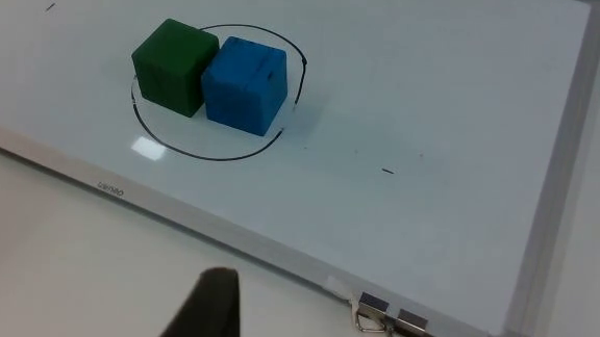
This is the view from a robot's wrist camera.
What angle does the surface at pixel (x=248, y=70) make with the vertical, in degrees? 87 deg
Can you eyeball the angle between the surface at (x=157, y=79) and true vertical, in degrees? 1 deg
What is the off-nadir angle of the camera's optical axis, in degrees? 38 deg
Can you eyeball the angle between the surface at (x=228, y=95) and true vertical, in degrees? 1 deg
